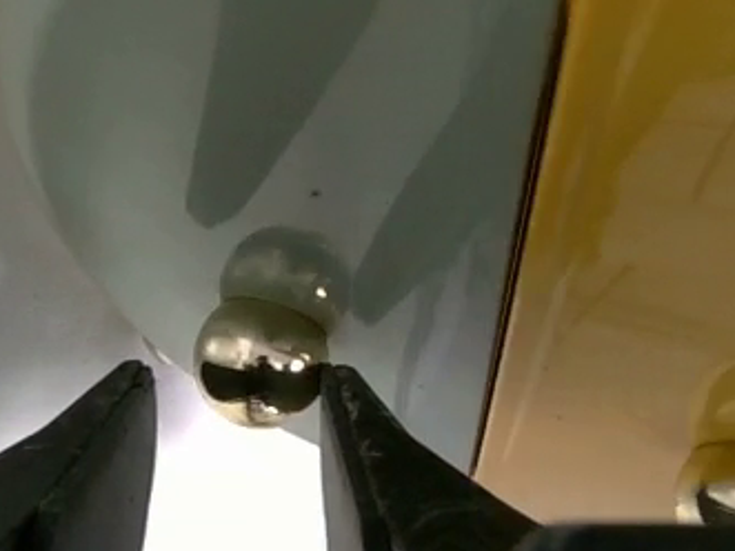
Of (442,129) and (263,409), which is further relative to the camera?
(263,409)

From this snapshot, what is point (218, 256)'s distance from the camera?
0.429 feet

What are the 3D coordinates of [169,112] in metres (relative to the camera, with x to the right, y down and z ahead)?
(-0.025, -0.021, 0.109)

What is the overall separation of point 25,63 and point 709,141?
3.14 inches

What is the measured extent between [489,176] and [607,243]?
0.016 m

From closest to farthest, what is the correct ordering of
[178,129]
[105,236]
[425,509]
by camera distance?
[425,509], [178,129], [105,236]

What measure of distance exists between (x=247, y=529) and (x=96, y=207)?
29.6cm

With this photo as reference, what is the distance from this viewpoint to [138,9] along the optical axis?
0.317 feet

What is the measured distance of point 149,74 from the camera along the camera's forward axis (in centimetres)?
10.4

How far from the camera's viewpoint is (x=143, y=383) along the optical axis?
5.27 inches

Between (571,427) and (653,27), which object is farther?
(571,427)

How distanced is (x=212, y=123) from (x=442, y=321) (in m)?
0.046

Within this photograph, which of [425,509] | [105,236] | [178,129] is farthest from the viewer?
[105,236]

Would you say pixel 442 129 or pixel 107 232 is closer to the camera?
pixel 442 129

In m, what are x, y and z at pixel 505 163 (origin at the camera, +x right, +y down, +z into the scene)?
(0.016, -0.013, 0.106)

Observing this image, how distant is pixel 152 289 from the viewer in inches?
5.57

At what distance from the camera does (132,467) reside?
125mm

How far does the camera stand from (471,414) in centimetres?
14.5

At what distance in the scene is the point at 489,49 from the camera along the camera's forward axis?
0.094m

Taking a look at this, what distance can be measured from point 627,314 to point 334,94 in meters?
0.047

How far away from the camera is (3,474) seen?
9.0cm

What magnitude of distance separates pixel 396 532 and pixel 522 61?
50 mm

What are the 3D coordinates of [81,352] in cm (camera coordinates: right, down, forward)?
(-6.8, 1.8, 20.1)
